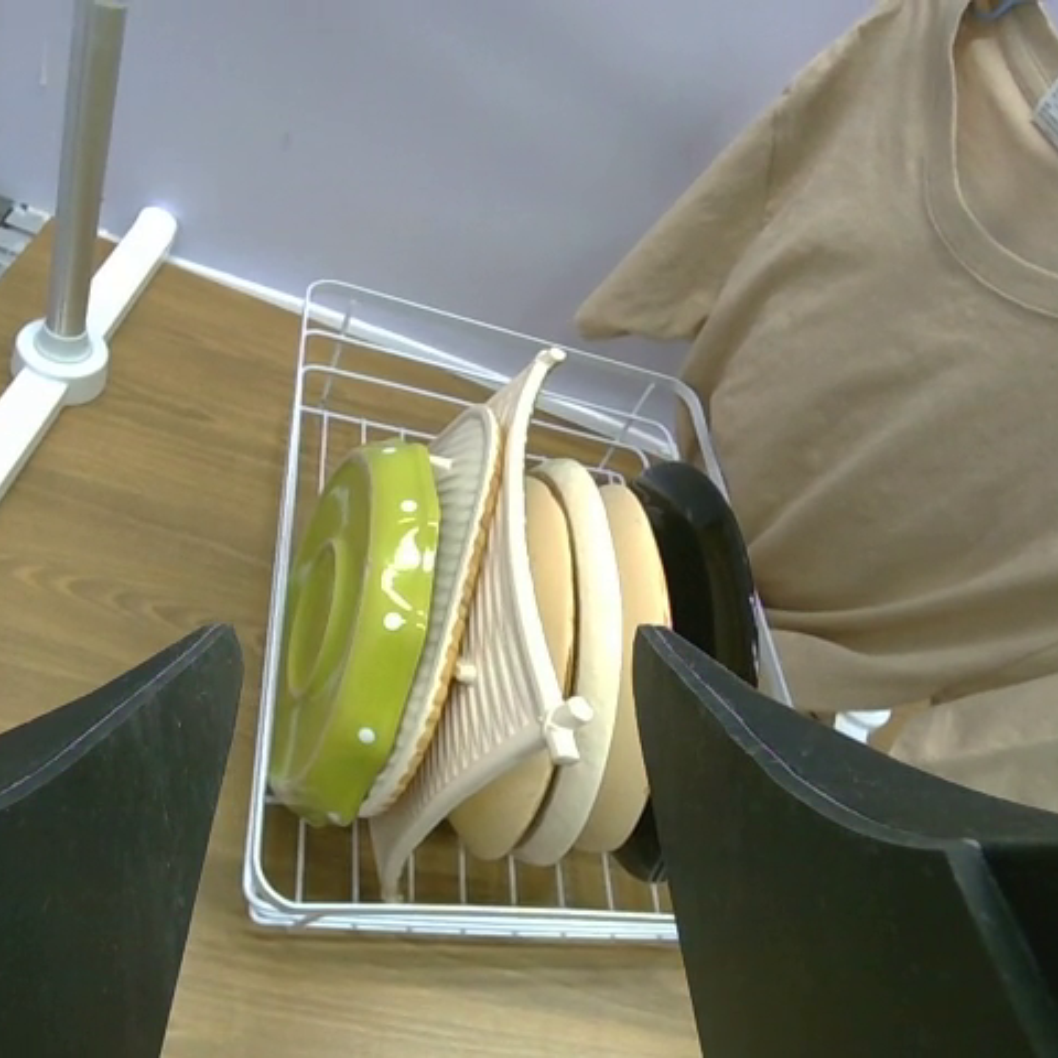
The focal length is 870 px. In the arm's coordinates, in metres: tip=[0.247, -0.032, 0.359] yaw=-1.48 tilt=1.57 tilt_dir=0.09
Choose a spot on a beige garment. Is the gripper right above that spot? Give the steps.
Beige garment: pixel (918, 298)
Going straight down, the gripper lands at: (177, 1025)
Error right in the picture ≈ 0.292 m
Error up in the picture ≈ 0.325 m
Picture right, in the arm's axes = (cos(yaw), sin(yaw)) = (cos(-1.48), sin(-1.48)) = (0.091, -0.996)
Picture up, in the arm's axes = (-sin(yaw), cos(yaw)) = (0.996, 0.091)
Move = error right · picture right + error up · picture up = 0.292 · (0.091, -0.996) + 0.325 · (0.996, 0.091) = (0.350, -0.261) m
Target = tip + move = (0.247, -0.032) + (0.350, -0.261) = (0.597, -0.293) m
Distance to move = √(0.350² + (-0.261)²) = 0.437 m
Lined up (within 0.02 m)? 0.437 ≥ 0.02, so no
